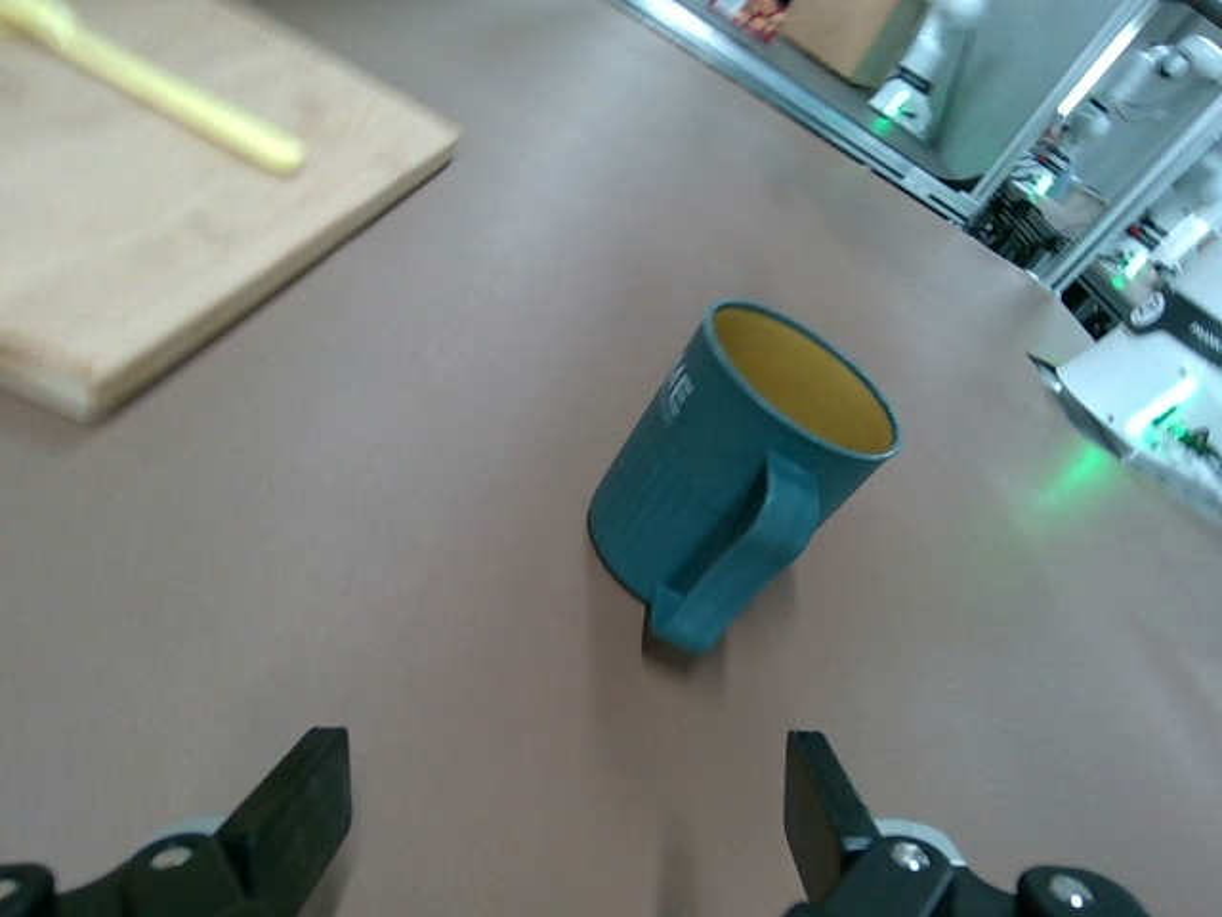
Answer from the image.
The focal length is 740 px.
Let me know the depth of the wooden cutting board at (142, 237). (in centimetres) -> It's 25.9 cm away.
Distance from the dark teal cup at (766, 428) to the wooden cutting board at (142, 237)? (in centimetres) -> Somewhere around 22.7 cm.
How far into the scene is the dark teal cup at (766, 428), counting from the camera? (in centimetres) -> 22.5 cm, roughly.
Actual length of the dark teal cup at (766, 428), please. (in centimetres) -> 12.0 cm.
